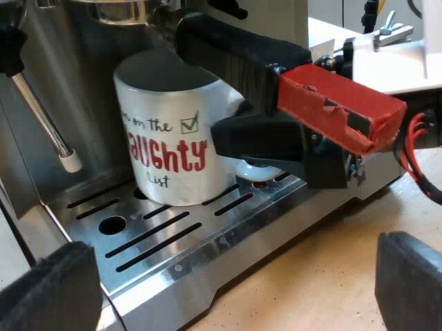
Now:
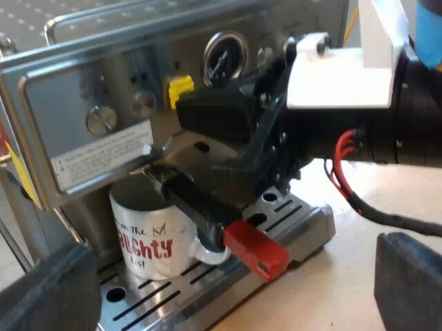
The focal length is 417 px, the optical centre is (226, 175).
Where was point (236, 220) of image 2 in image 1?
[301, 64]
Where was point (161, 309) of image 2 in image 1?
[175, 244]
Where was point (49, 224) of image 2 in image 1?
[20, 120]
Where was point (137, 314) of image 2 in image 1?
[139, 249]
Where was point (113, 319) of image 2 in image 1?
[106, 256]
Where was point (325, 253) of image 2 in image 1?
[393, 195]
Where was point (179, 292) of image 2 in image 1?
[201, 224]
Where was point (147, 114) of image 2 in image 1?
out of view
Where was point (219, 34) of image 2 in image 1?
out of view
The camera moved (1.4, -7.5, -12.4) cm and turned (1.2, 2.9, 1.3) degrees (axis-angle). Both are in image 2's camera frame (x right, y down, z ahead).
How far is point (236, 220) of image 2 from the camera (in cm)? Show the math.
In image 1: (301, 64)
Lens distortion: small
With the camera's turn undone = (301, 64) rotated by (-1.2, -2.9, -1.3) degrees = (277, 73)
Disparity in y = 73 − 220 = -147 px
Pixels from centre = 73 − 175 = -102 px
Depth = (focal length × move down − pixels from centre × move ahead) / disparity = (417 × (-7.5) − (-102) × (-12.4)) / (-147) = (-3127.5 − 1264.8) / (-147) = -4392.3 / (-147) = 29.9 cm
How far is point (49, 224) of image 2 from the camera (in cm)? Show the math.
In image 1: (20, 120)
Lens distortion: small
With the camera's turn undone = (20, 120) rotated by (-1.2, -2.9, -1.3) degrees = (-8, 133)
Disparity in y = 133 − 224 = -91 px
Pixels from centre = 133 − 175 = -42 px
Depth = (focal length × move down − pixels from centre × move ahead) / disparity = (417 × (-7.5) − (-42) × (-12.4)) / (-91) = (-3127.5 − 520.8) / (-91) = -3648.3 / (-91) = 40.1 cm
